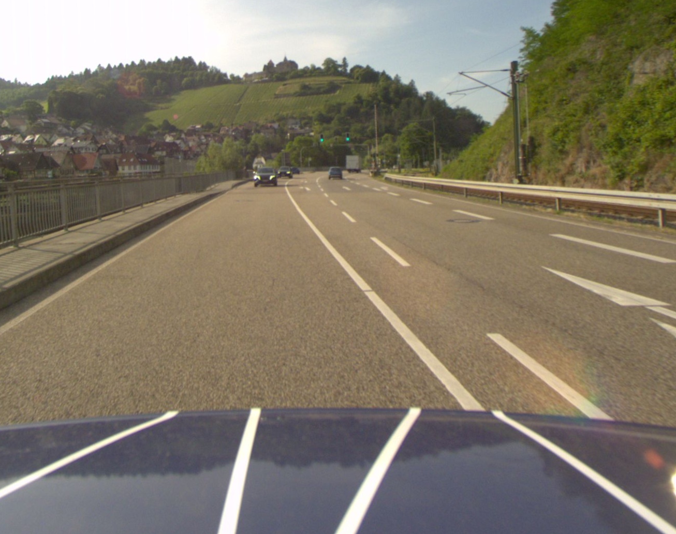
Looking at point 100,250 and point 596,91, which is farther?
point 596,91

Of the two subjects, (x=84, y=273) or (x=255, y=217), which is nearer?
(x=84, y=273)

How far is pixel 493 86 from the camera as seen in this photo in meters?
29.4

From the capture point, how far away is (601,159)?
78.8 feet

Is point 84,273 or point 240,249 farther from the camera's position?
point 240,249

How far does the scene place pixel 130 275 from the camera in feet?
23.8

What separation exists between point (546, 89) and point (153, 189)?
2890 cm

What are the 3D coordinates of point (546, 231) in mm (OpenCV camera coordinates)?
(4467, -891, 11484)

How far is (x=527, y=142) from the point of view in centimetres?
2950

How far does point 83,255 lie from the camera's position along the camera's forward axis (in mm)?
7829

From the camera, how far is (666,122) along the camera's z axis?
65.3 feet

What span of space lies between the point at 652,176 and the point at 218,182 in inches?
1163

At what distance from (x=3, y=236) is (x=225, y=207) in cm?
1220

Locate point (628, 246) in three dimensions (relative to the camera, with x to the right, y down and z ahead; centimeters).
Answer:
(507, -49, 963)

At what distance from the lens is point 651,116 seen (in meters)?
20.5

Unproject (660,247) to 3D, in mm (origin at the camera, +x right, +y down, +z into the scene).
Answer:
(5461, -471, 9423)

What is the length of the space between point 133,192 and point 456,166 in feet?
128

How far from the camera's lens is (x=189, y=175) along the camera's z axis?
94.0 feet

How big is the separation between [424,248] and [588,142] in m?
19.0

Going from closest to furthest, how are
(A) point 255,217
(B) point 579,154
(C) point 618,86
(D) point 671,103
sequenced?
(A) point 255,217, (D) point 671,103, (C) point 618,86, (B) point 579,154

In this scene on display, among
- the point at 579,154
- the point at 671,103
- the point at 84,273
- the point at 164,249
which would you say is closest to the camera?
the point at 84,273

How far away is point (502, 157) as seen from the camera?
34.9 m

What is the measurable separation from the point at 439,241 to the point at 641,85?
56.1 ft
